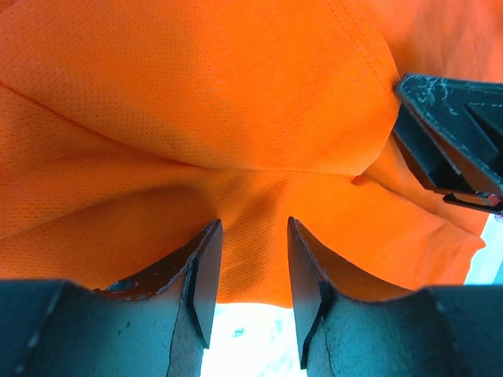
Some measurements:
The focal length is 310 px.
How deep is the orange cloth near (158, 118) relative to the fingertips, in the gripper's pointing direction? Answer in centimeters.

1.0 centimeters.

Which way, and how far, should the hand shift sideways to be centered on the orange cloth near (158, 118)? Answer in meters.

0.034 meters to the left.

